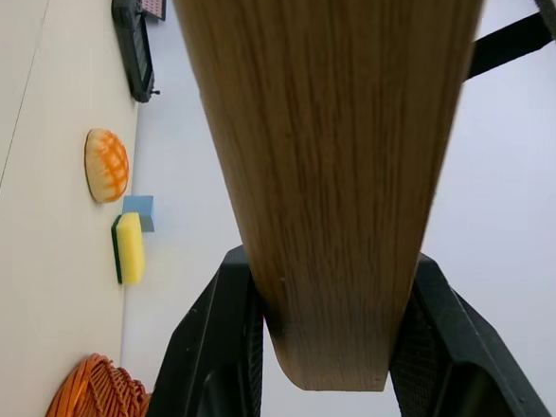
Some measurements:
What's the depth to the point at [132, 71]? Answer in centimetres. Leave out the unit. 63.4
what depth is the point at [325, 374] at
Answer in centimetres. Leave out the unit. 8.9
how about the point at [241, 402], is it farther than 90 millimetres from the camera no
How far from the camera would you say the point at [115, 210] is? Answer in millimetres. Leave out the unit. 551
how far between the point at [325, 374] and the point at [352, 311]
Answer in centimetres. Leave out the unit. 3.0
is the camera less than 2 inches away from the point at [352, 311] no
